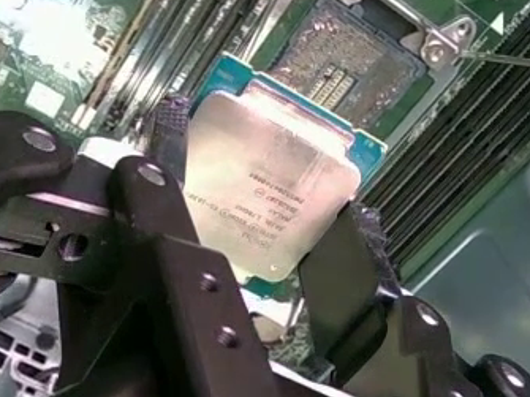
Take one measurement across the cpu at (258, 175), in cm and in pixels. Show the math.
Physical size: about 4.1 cm
Edges: (187, 132), (333, 221)
Size in the image = sqrt((333 - 187)^2 + (221 - 132)^2) = 171 px
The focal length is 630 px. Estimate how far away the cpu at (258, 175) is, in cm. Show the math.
Distance from the camera = focal length * physical size / size in the image = 630 * 4.1 / 171 = 15.1 cm
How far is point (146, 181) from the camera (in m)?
0.108
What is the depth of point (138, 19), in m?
0.239
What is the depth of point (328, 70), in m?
0.247
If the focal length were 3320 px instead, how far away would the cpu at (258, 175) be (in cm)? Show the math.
Distance from the camera = focal length * physical size / size in the image = 3320 * 4.1 / 171 = 79.6 cm
